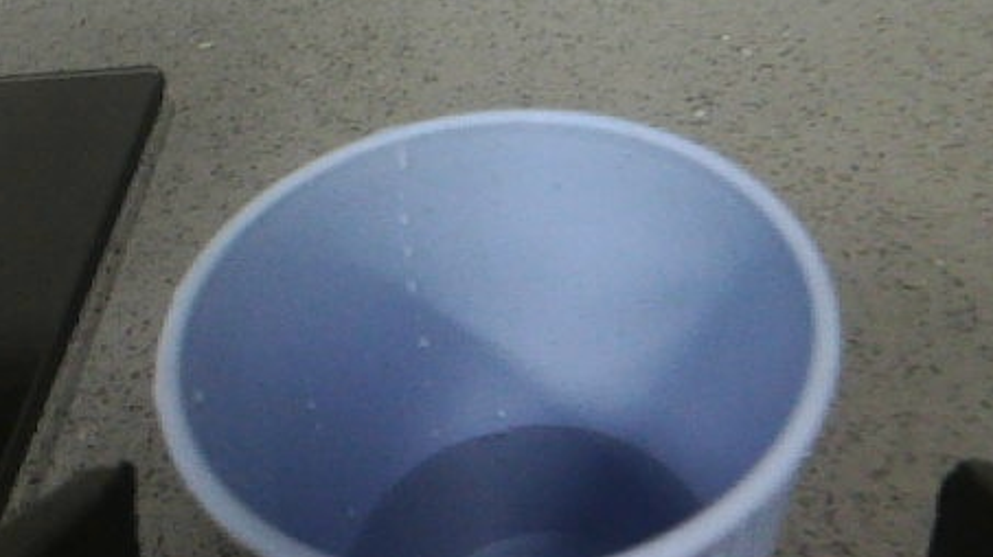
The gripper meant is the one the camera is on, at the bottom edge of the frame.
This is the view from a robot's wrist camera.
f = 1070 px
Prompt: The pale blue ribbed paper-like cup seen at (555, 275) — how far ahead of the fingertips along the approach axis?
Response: around 0.066 m

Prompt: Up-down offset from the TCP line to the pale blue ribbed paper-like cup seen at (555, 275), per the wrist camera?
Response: 0.005 m up

